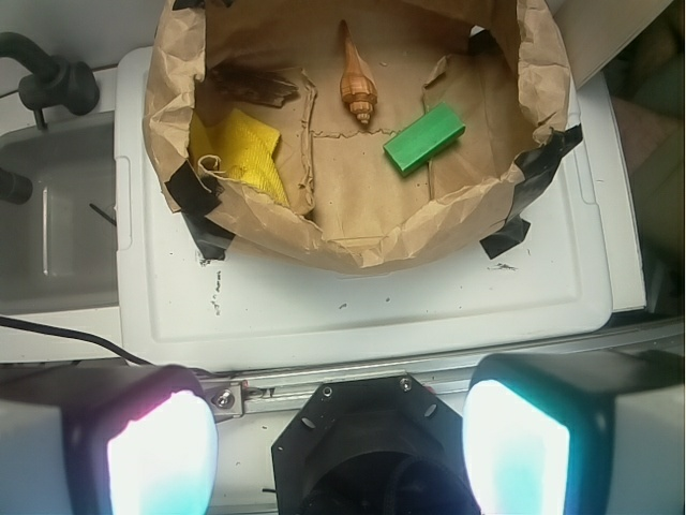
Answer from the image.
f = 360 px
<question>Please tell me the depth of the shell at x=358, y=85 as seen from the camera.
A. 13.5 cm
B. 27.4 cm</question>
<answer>B.</answer>
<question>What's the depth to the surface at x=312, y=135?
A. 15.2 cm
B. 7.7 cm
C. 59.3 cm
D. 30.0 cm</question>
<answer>D.</answer>
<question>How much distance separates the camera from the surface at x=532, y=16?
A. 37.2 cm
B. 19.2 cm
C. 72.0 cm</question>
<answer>B.</answer>
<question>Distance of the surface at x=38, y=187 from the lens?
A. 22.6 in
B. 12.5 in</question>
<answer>B.</answer>
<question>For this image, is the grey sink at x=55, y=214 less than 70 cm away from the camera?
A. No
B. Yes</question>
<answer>B.</answer>
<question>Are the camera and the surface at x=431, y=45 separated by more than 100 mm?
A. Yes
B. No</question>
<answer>A.</answer>
